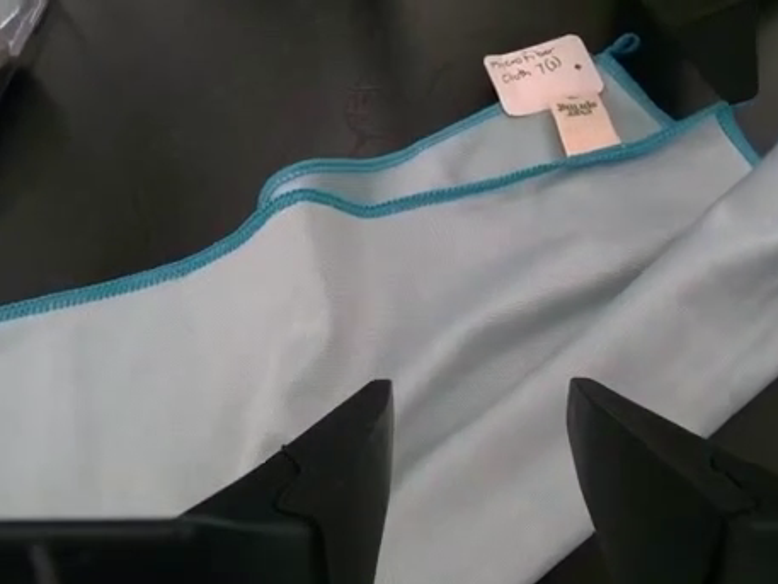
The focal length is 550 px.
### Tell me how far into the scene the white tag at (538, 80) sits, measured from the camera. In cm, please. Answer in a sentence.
The white tag at (538, 80) appears at a camera distance of 25.8 cm.

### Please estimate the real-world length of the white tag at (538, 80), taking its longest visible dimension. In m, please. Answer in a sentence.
The estimate for the length of the white tag at (538, 80) is 0.048 m.

